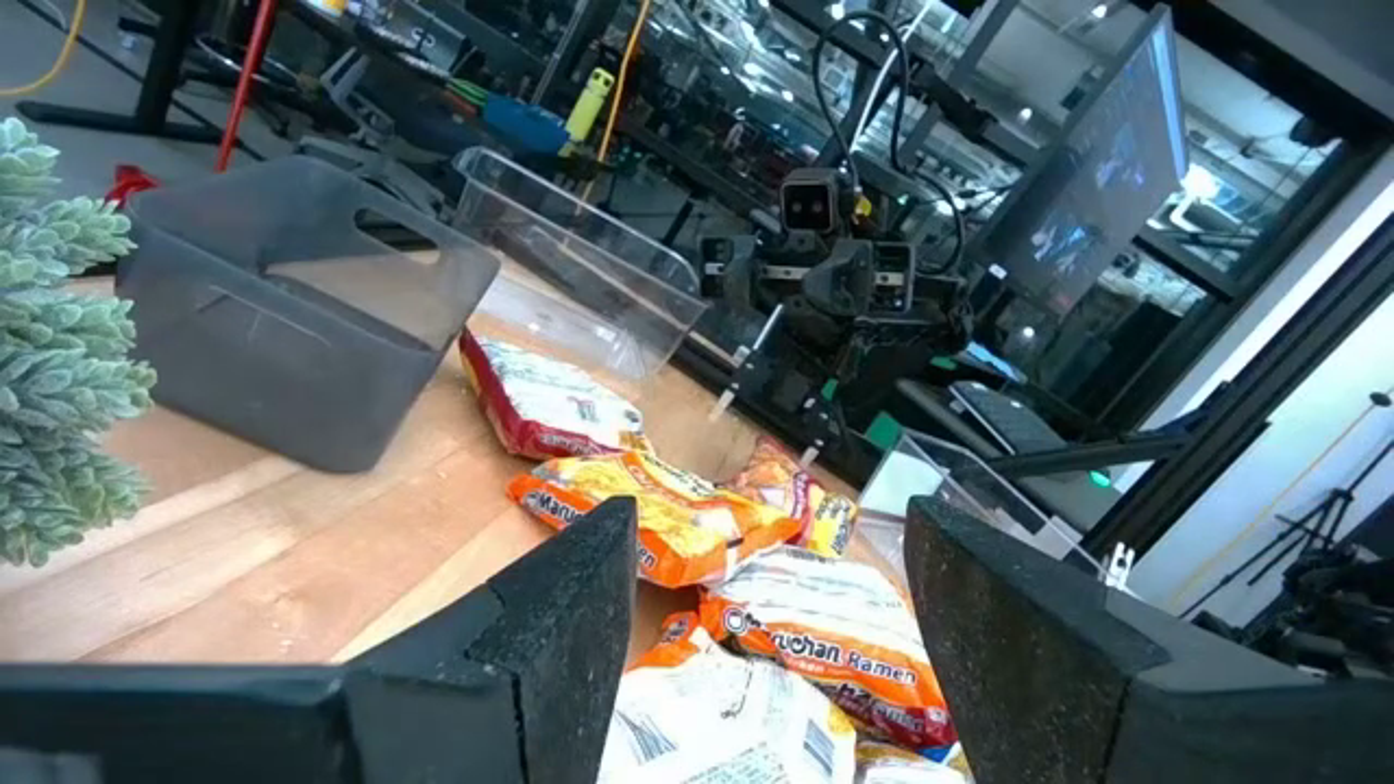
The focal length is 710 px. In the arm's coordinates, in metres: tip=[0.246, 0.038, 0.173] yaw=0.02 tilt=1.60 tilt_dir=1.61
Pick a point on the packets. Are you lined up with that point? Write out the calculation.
Packets: at (654, 506)
Going straight down, the gripper lands: below the picture
Offset right in the picture ≈ 0.033 m
Offset up in the picture ≈ 0.247 m
Picture right, in the arm's axes = (cos(yaw), sin(yaw)) = (cos(0.02), sin(0.02)) = (1.000, 0.020)
Picture up, in the arm's axes = (-sin(yaw), cos(yaw)) = (-0.020, 1.000)
Move = offset right × picture right + offset up × picture up = 0.033 × (1.000, 0.020) + 0.247 × (-0.020, 1.000) = (0.028, 0.248) m
New position = tip + move = (0.246, 0.038) + (0.028, 0.248) = (0.274, 0.286) m
Distance to move = √(0.028² + 0.248²) = 0.250 m
Lined up (within 0.02 m)? 0.250 ≥ 0.02, so no
